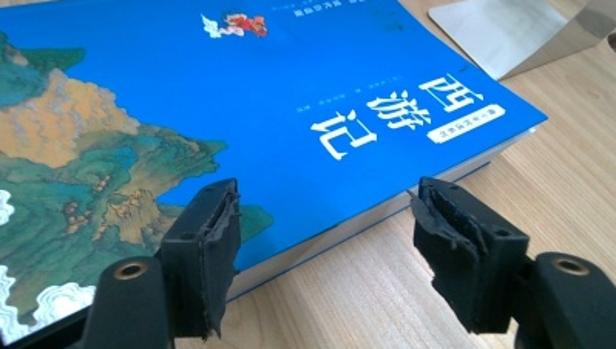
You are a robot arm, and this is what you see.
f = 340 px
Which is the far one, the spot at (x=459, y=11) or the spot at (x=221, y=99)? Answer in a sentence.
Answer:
It would be the spot at (x=459, y=11).
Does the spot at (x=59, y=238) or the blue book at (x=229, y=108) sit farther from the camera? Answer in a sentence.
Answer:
The blue book at (x=229, y=108) is further.
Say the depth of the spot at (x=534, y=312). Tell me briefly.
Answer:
Estimated at 0.067 m.
